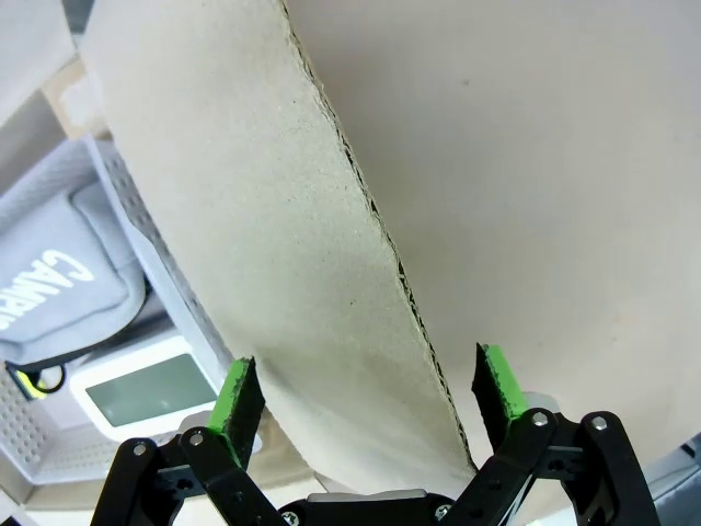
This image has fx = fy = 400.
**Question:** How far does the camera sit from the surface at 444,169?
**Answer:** Estimated at 24.9 cm.

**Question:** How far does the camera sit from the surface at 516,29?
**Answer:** Estimated at 21.3 cm.

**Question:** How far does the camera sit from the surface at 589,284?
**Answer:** Estimated at 28.0 cm.

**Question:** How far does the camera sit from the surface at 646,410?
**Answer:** Estimated at 33.7 cm.

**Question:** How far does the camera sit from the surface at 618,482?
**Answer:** Estimated at 6.7 cm.

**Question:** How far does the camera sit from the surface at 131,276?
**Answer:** Estimated at 23.9 cm.

